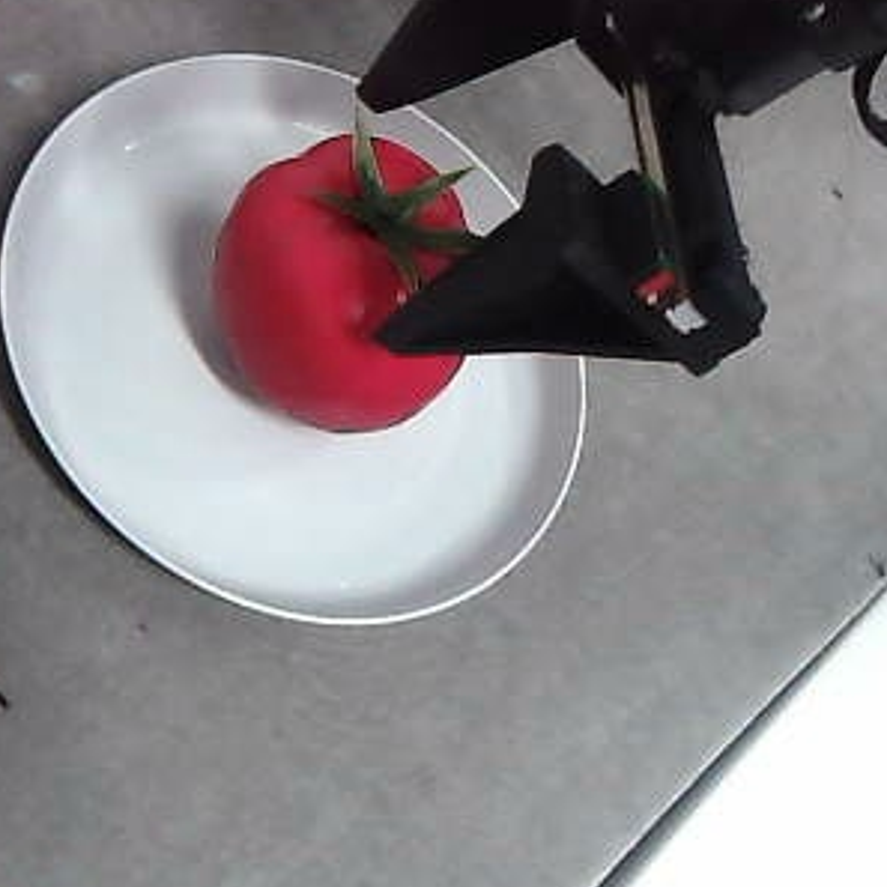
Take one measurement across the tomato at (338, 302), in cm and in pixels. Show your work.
Actual size ~ 8.3 cm
Edge pixels: (329, 431), (350, 133)
Size in the image = sqrt((350 - 329)**2 + (431 - 133)**2) = 299 px
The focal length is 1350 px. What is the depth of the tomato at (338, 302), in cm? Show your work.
Depth = focal length * actual size / size in the image = 1350 * 8.3 / 299 = 37.5 cm
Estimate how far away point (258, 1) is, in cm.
46.0
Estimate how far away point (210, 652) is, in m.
0.389
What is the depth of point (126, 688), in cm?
37.6
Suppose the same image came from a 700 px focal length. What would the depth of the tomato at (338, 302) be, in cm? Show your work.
Depth = focal length * actual size / size in the image = 700 * 8.3 / 299 = 19.4 cm
